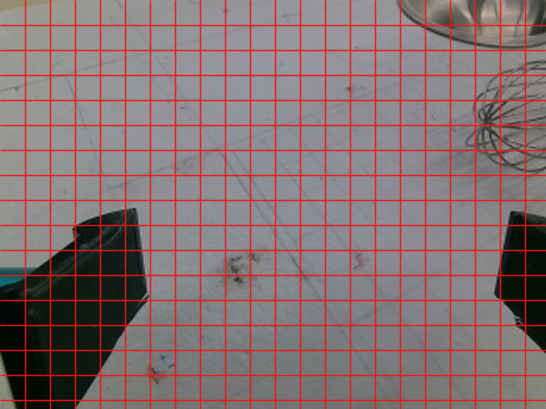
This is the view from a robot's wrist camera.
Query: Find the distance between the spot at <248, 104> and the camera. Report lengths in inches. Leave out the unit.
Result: 9.8
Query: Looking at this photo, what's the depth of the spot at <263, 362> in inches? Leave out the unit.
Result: 5.8
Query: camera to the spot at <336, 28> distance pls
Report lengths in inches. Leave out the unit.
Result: 12.4
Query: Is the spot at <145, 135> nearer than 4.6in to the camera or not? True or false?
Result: false
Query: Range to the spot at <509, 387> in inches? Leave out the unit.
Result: 5.5
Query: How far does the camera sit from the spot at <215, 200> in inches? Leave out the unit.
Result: 7.8
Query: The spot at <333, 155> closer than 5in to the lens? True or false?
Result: false
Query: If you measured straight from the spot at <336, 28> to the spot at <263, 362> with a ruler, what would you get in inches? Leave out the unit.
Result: 11.0
